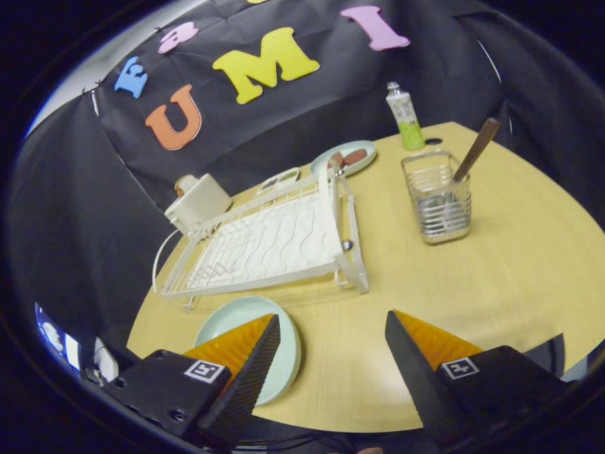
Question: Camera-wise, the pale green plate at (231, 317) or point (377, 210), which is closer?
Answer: the pale green plate at (231, 317)

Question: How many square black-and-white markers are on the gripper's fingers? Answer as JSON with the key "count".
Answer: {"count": 2}

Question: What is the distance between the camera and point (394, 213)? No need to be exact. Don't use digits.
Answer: fourteen inches

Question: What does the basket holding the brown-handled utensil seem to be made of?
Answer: Metal wire

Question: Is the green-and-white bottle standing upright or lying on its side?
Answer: Standing upright

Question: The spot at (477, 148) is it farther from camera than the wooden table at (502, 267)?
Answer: no

